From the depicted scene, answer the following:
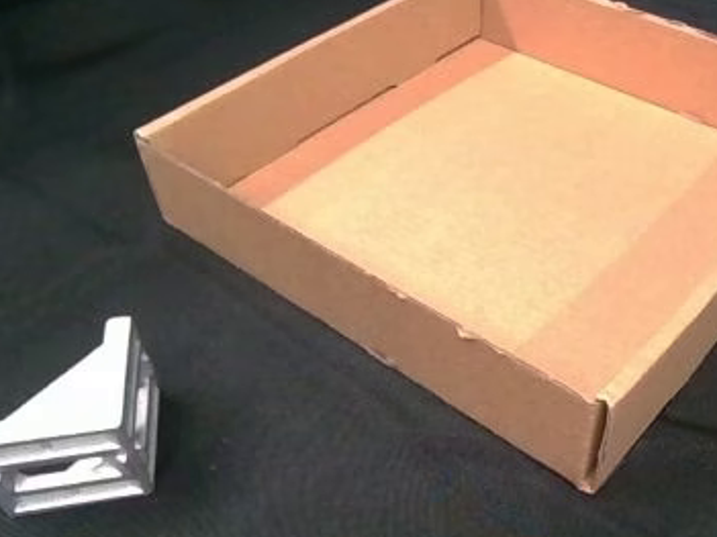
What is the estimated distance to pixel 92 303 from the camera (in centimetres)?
29.4

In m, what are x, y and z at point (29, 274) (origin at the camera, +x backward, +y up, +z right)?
(-0.307, -0.003, -0.119)

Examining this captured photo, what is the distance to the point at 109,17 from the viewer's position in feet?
1.509

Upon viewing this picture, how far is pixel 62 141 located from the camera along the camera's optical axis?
1.217 feet

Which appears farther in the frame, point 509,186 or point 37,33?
point 37,33

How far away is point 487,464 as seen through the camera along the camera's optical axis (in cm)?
23.0

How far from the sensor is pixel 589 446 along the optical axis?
0.679 ft

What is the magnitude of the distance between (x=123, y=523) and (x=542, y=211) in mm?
186

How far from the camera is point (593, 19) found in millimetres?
365

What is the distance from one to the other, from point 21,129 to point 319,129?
0.441ft

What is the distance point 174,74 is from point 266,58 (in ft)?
0.150

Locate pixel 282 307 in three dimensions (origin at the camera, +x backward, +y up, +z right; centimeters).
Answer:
(-28.3, -1.4, -2.5)

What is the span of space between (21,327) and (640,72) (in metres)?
0.277

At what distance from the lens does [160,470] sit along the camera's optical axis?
238 millimetres

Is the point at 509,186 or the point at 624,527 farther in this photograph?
the point at 509,186

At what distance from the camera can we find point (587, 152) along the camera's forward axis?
1.116 feet

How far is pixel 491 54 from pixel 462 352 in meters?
0.229

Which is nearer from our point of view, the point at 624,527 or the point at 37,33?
the point at 624,527

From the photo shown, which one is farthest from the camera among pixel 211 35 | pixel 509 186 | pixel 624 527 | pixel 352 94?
pixel 211 35

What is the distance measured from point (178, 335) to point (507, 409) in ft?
0.384

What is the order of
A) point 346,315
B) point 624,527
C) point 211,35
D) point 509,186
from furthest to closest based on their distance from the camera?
1. point 211,35
2. point 509,186
3. point 346,315
4. point 624,527

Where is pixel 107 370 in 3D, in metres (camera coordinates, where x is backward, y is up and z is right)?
(-0.222, -0.028, -0.066)

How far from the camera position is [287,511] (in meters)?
0.224
